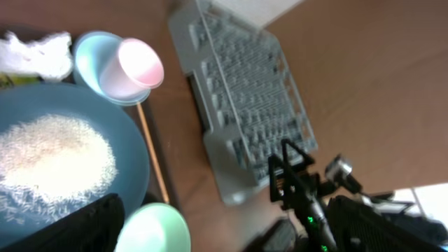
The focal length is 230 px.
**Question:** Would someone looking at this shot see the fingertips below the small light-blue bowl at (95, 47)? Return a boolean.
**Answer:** True.

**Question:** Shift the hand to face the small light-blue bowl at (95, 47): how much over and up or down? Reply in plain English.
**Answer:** Along its own axes, the gripper should go toward the small light-blue bowl at (95, 47) by 208mm to the left and 26mm up.

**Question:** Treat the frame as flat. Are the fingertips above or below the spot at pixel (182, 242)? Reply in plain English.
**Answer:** In the frame, the fingertips are above the spot at pixel (182, 242).

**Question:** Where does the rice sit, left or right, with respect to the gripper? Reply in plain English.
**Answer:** Aligning the TCP with the rice requires a shift to the left.

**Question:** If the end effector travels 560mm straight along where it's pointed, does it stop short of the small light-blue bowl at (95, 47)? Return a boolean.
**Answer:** False

